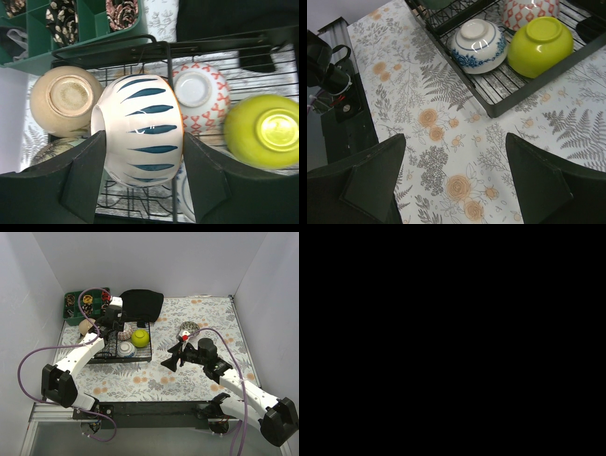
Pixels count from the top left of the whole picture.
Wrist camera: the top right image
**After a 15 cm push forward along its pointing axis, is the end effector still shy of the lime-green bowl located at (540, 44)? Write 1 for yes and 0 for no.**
1

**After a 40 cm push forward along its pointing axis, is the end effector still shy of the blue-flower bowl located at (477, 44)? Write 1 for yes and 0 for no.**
0

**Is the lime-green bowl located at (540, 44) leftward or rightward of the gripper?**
right

